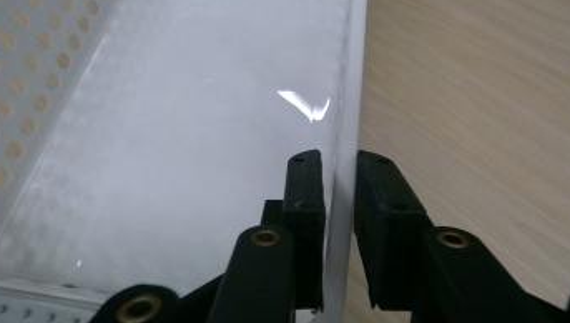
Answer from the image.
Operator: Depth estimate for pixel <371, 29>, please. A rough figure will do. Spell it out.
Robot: Two hundred twenty-three millimetres.
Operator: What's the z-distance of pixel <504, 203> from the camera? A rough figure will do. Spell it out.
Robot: One hundred seventy millimetres.
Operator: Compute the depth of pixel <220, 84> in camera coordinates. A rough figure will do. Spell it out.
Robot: Two hundred fourteen millimetres.
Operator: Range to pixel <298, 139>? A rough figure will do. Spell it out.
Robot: One hundred ninety-four millimetres.
